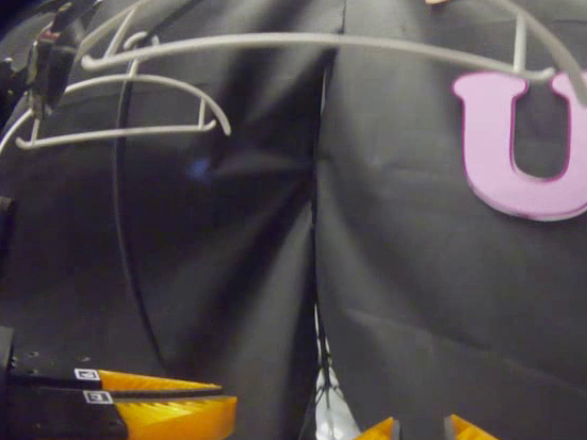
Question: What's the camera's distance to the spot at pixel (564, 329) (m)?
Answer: 0.322 m

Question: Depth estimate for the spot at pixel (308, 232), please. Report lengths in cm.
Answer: 68.7 cm

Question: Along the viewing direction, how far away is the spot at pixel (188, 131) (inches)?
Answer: 22.0 in

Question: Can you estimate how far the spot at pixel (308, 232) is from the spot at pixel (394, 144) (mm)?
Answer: 259 mm

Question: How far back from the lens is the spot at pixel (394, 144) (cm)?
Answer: 56.2 cm

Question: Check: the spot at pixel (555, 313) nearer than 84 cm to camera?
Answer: yes

